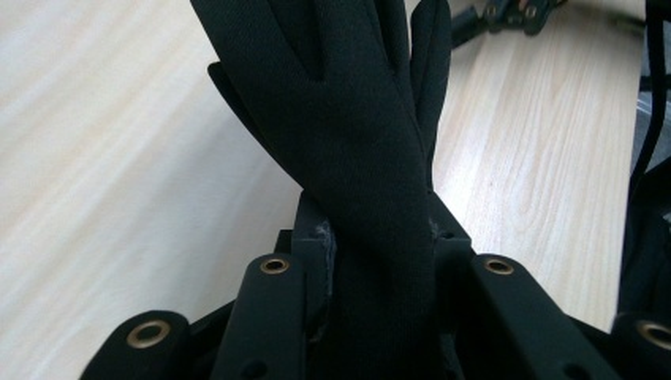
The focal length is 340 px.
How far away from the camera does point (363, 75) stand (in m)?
0.079

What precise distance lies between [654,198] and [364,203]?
0.458m

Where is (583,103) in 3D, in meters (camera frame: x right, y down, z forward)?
(0.193, -0.066, 0.263)

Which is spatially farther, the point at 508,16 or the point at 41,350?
the point at 508,16

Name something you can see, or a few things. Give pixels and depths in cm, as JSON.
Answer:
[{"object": "cloth", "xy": [372, 159], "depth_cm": 8.2}]

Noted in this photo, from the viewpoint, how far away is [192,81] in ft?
0.696

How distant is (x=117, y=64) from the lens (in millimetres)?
208

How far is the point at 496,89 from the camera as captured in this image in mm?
252

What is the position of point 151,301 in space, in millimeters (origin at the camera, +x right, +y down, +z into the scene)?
(-90, 55, 168)

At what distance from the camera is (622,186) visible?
0.794 ft

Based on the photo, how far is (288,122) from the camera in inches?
3.38

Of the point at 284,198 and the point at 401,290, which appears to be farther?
the point at 284,198

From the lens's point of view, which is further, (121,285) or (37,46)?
(37,46)

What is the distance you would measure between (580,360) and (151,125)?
214mm

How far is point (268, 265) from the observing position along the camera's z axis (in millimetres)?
75

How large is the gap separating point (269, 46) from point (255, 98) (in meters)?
0.013

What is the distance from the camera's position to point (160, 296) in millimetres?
169
